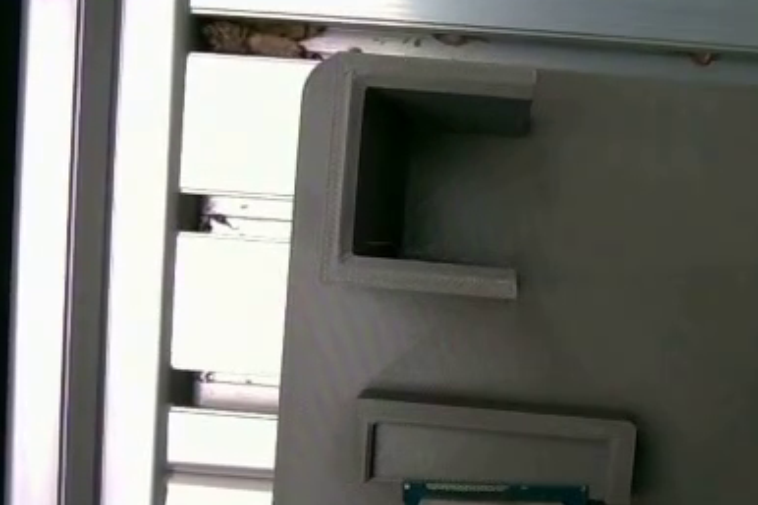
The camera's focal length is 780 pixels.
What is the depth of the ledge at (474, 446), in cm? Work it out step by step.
Real span: about 5.6 cm
Edge pixels: (358, 435), (630, 462)
Span in pixels = sqrt((630 - 358)^2 + (462 - 435)^2) = 273 px
Distance from the camera = focal length * real span / span in pixels = 780 * 5.6 / 273 = 16.0 cm
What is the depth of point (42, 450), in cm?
17.8
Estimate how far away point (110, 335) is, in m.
0.178
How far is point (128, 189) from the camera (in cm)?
17.5
